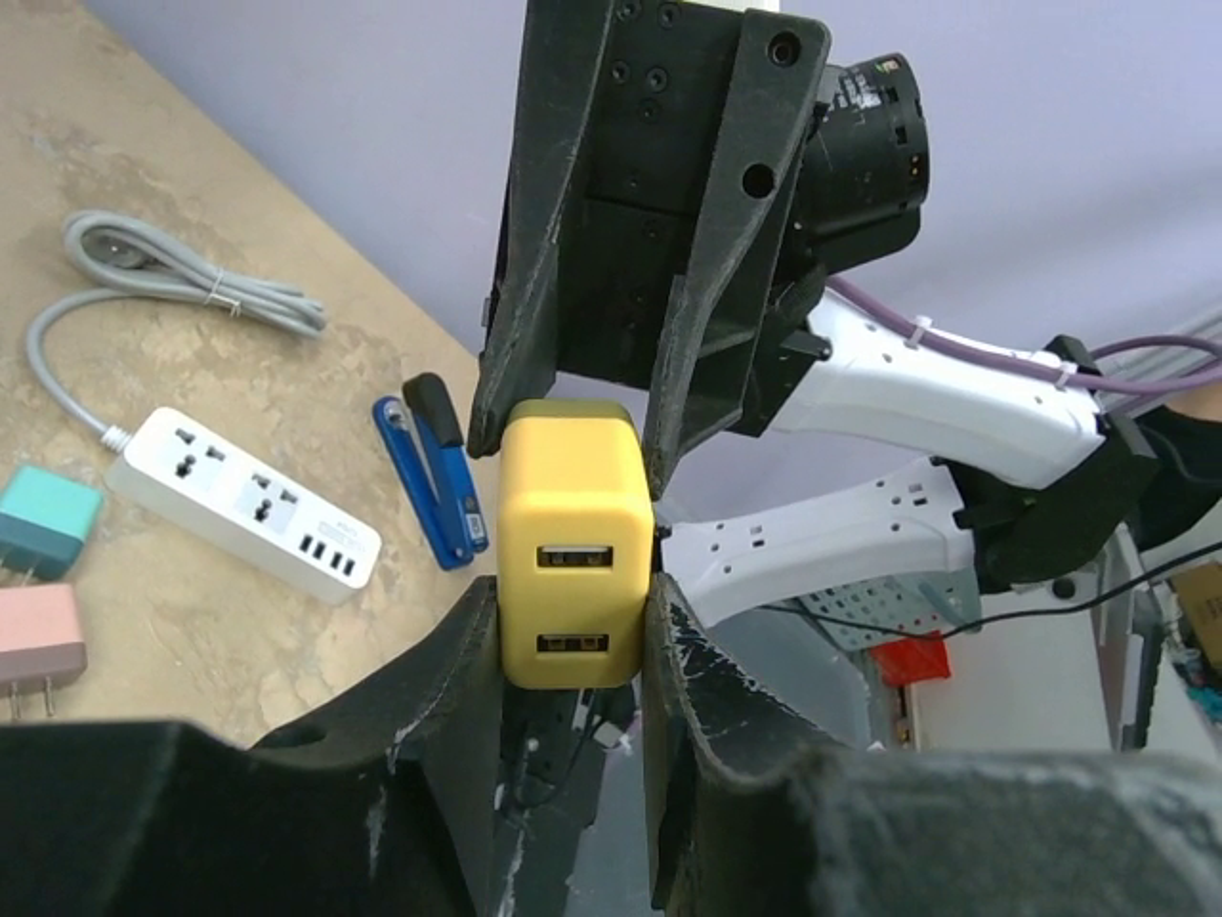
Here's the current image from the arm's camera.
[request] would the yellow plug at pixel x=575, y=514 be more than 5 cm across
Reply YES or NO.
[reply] NO
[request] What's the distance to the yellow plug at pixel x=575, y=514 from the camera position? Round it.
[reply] roughly 12 cm
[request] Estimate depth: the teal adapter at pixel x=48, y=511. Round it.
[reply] roughly 37 cm
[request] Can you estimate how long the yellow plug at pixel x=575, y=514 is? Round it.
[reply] roughly 5 cm
